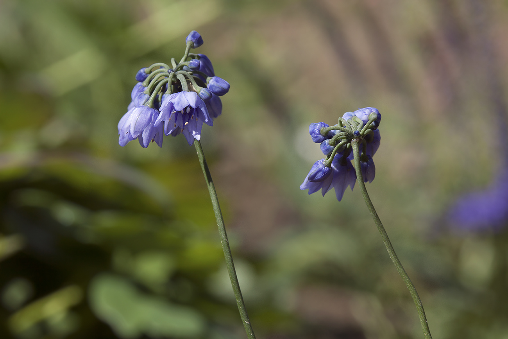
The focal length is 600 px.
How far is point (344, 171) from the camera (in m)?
0.18
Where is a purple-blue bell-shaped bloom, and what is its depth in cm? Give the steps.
Position in the image: (183, 115)
Edge pixels: (161, 104), (211, 125)
Apparent size = √((211 − 161)² + (125 − 104)²) = 54 px
Real size ≈ 1.6 cm
Depth = focal length × real size / apparent size = 600 × 1.6 / 54 = 17.8 cm
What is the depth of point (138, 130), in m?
0.18
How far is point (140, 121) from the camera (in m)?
0.17
